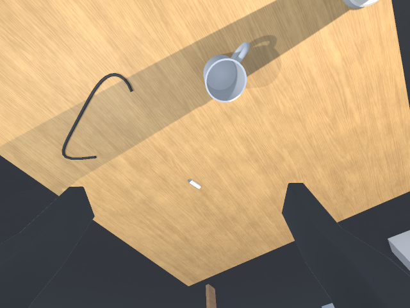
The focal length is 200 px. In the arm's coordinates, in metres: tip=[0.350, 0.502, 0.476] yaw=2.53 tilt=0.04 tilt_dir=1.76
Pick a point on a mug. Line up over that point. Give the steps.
Mug: at (226, 75)
Going straight down, the gripper lands at: (193, 79)
Error right in the image ≈ 0.071 m
Error up in the image ≈ 0.008 m
Image right, in the arm's axes = (cos(yaw), sin(yaw)) = (cos(2.53), sin(2.53)) = (-0.819, 0.574)
Image up, in the arm's axes = (-sin(yaw), cos(yaw)) = (-0.574, -0.819)
Move = error right × image right + error up × image up = 0.071 × (-0.819, 0.574) + 0.008 × (-0.574, -0.819) = (-0.063, 0.034) m
New position = tip + move = (0.350, 0.502) + (-0.063, 0.034) = (0.287, 0.536) m
Length of the move = √((-0.063)² + 0.034²) = 0.072 m
Already lined up (within 0.02 m)? 0.072 ≥ 0.02, so no
